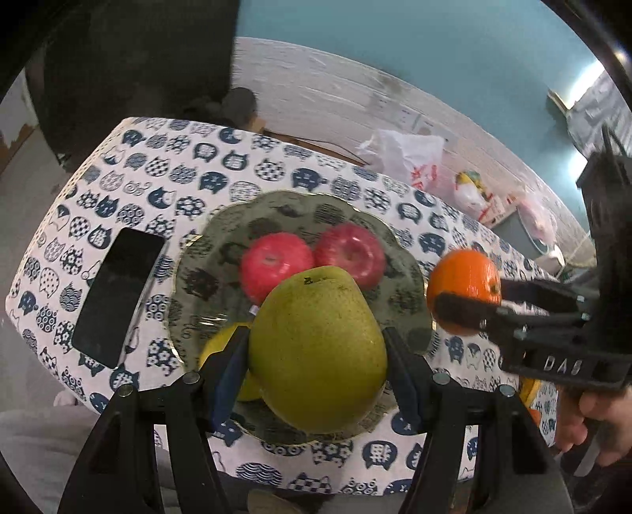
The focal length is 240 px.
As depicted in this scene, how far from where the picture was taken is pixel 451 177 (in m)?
0.686

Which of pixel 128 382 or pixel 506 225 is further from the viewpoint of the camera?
pixel 506 225

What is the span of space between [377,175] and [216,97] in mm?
667

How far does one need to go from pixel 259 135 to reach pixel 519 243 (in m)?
0.936

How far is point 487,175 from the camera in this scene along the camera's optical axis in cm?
72.1

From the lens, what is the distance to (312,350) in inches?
3.22

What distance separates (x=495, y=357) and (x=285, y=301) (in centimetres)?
36.5

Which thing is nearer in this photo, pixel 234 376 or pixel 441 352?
pixel 234 376

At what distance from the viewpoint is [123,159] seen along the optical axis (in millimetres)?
262

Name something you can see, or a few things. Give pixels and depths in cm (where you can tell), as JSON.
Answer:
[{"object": "red apples", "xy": [308, 261], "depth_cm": 21.2}, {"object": "dish", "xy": [221, 222], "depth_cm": 22.9}, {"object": "yellow-green fruit", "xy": [221, 344]}, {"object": "green pear", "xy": [316, 352], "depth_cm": 8.2}]

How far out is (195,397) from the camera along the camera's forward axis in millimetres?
65

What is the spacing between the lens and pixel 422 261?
0.288 metres

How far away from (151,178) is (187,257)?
0.563 feet

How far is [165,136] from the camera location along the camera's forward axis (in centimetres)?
28.9

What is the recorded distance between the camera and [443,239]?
30.3cm

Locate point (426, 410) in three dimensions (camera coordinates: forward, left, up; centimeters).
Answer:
(6.1, -3.5, -4.5)

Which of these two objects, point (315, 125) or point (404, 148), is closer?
point (404, 148)

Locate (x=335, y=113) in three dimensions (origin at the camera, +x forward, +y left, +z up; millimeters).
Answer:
(719, -73, 533)
